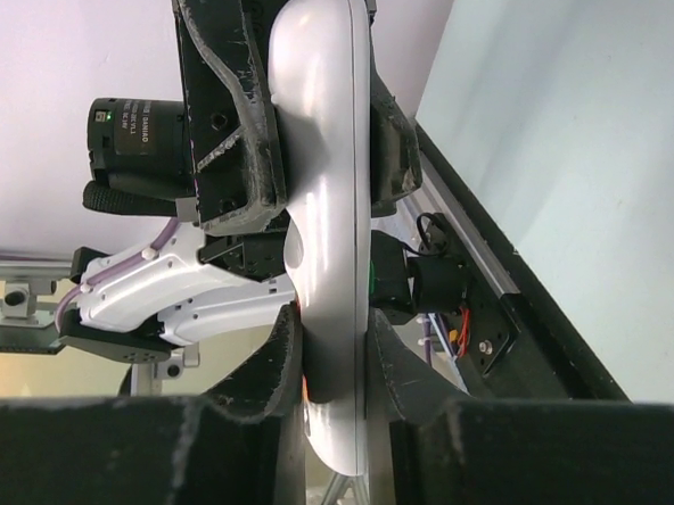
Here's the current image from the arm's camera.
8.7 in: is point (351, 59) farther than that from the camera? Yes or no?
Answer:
No.
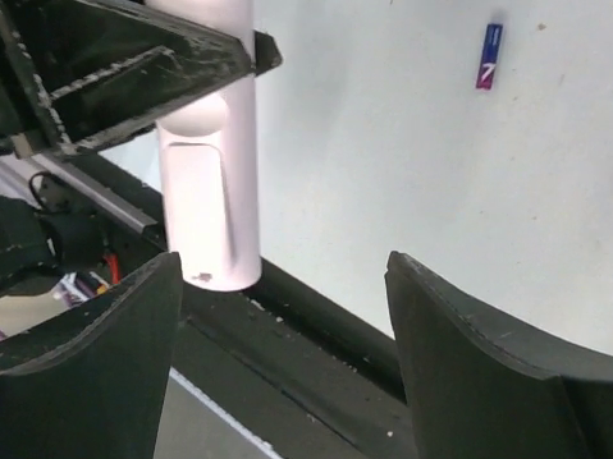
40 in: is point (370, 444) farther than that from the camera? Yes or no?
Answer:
No.
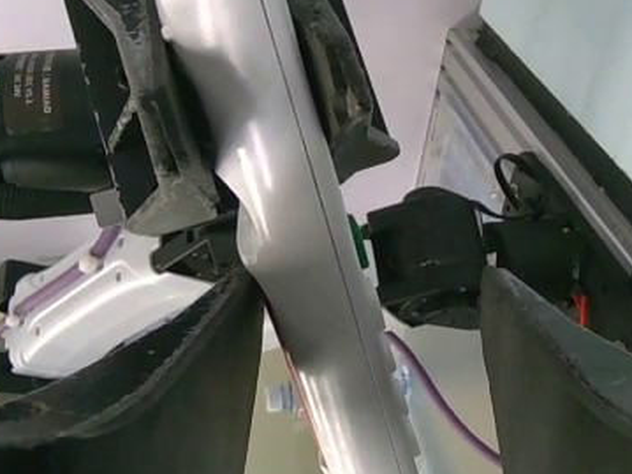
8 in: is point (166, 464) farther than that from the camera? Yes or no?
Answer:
No.
